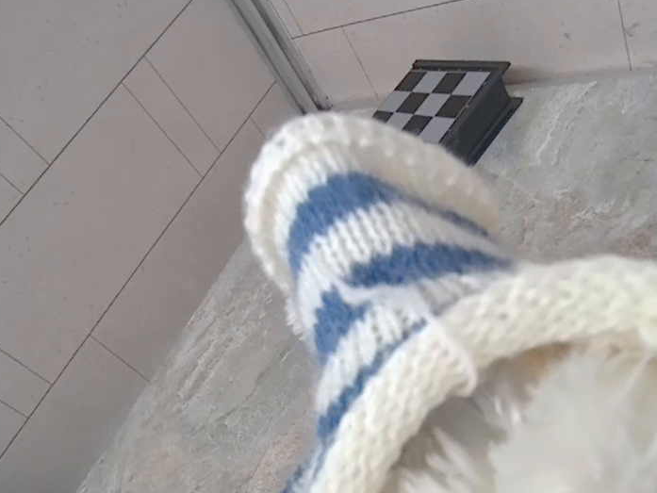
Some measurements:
What's the depth of the spot at pixel (x=336, y=200) in this frame, in mm? Return JSON.

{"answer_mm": 110}

how far between the spot at pixel (x=576, y=5) and the spot at pixel (x=336, y=200)
(in mm) Return JSON.

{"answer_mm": 558}

How far does the spot at pixel (x=24, y=489) lie from the point of view of this shot, in mm? Return JSON.

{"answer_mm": 650}

